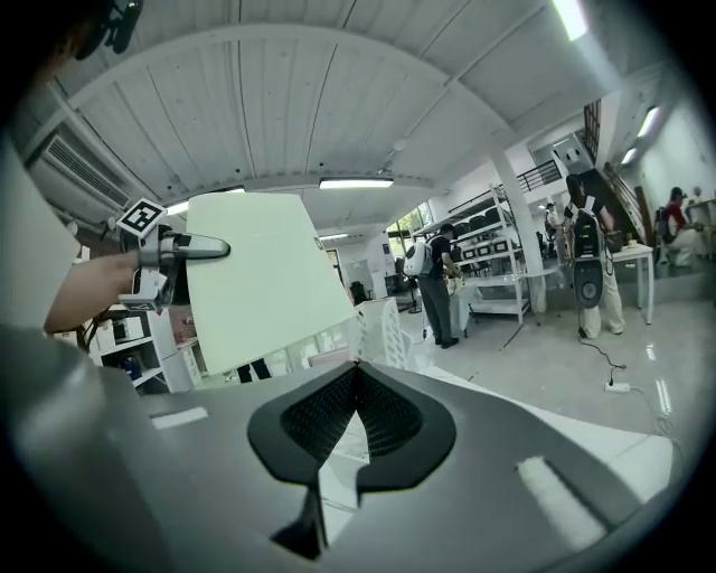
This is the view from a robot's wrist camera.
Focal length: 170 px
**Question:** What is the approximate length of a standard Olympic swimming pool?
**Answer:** A standard Olympic swimming pool is 50 metres long.

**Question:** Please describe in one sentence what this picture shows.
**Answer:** A fisheye view from a gripper shows a large, bright indoor workspace in which a pale sheet is held up on the left, while several people stand or sit near shelves and tables in the background.

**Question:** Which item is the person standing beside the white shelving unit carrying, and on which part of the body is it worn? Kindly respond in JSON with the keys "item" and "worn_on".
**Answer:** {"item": "backpack", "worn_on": "back"}

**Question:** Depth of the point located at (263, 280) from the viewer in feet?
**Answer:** 0.8

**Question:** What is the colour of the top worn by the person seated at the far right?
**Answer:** Red

